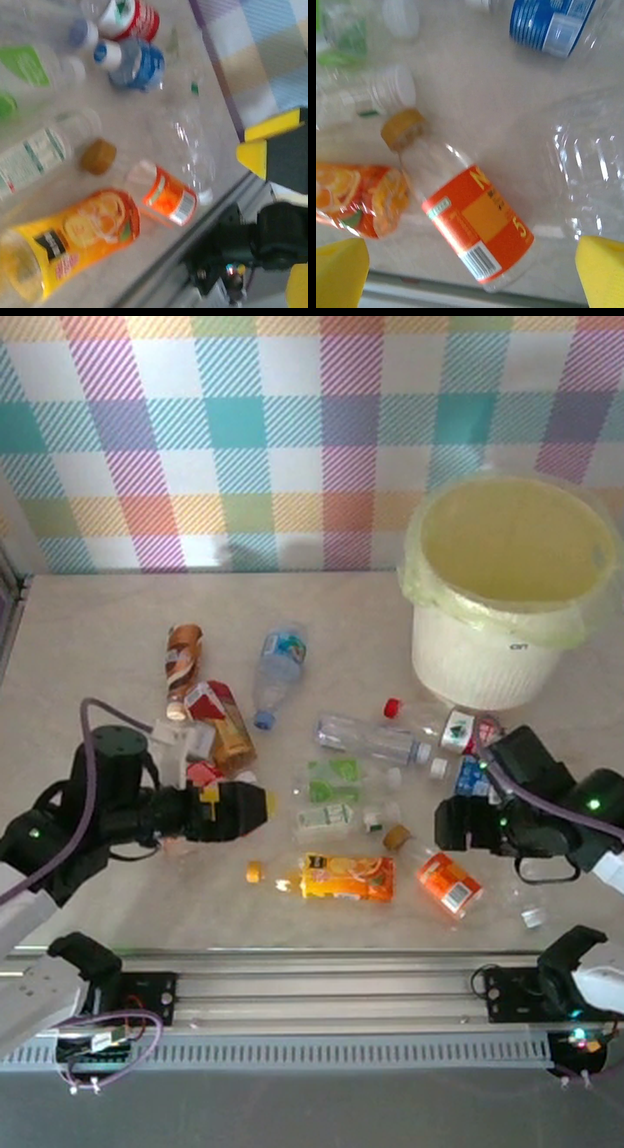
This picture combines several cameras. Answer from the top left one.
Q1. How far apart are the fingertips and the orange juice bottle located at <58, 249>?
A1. 16.6 cm.

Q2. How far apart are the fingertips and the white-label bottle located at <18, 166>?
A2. 17.0 cm.

